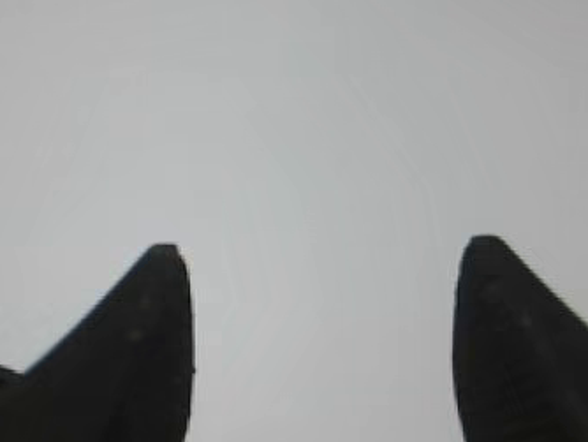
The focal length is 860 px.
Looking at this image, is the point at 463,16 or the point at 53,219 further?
the point at 463,16

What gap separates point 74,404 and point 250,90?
352 millimetres

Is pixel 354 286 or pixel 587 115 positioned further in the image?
pixel 587 115

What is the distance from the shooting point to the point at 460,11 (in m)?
0.45

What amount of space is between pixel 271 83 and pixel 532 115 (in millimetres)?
129

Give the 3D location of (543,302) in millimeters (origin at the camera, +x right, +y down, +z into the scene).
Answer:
(29, 9, 100)

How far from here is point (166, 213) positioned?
1.274 feet

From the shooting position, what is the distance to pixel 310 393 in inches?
13.53

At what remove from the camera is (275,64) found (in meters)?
0.43

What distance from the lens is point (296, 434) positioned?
33.6cm

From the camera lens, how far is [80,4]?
1.505 feet

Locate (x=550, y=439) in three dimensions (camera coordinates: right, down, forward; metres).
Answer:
(0.024, 0.021, 0.084)

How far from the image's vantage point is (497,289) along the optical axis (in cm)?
10.3

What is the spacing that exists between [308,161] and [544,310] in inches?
12.09

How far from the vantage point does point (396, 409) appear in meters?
0.34

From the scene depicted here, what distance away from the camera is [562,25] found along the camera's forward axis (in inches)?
17.50

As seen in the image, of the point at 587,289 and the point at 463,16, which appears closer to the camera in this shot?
the point at 587,289

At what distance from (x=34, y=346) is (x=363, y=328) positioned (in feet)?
0.43

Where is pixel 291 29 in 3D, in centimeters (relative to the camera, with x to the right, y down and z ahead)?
(-0.2, -10.1, 44.7)

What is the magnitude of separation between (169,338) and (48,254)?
288mm

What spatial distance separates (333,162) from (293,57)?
0.07 metres

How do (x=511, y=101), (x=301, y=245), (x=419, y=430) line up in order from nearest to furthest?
(x=419, y=430) < (x=301, y=245) < (x=511, y=101)

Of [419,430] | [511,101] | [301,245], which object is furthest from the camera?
[511,101]
